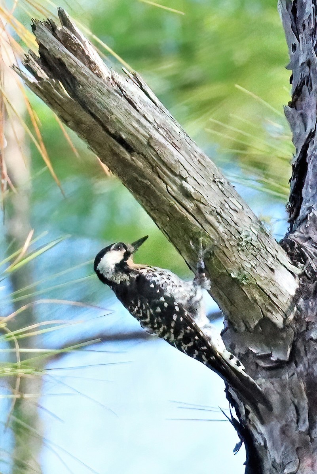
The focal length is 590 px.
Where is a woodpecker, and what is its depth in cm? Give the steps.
Location: (171, 312)
Edge pixels: (105, 247), (267, 402)
Size in the image = √((267 - 105)² + (402 - 247)²) = 224 px
Physical size ≈ 18.0 cm
Distance from the camera = focal length · physical size / size in the image = 590 · 18.0 / 224 = 47.4 cm
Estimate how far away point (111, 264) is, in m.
0.496
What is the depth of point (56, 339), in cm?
54.0
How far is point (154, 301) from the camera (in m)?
0.470
